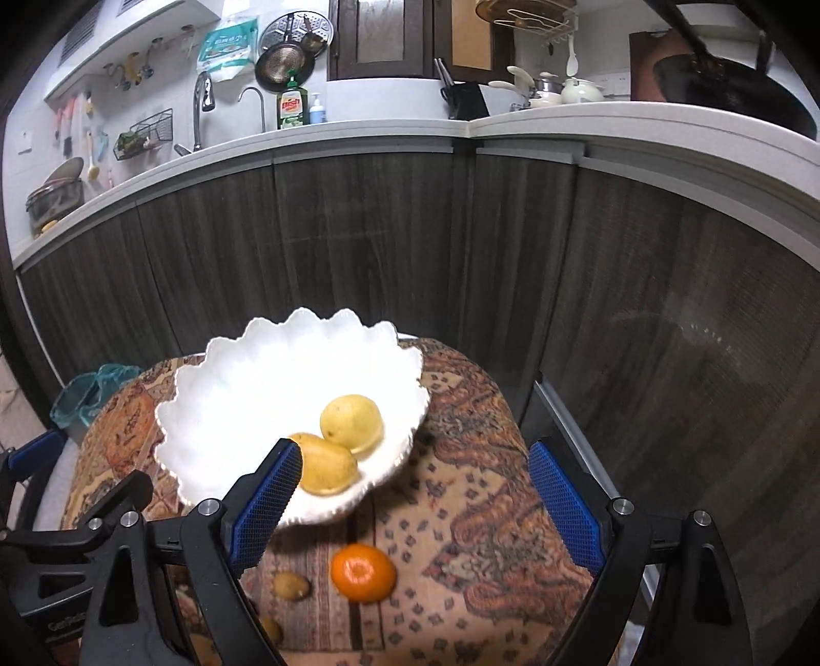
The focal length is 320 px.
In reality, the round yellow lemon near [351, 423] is 0.059 m wide.
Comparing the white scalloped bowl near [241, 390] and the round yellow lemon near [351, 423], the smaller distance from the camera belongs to the round yellow lemon.
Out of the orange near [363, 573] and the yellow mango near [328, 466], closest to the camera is the orange.
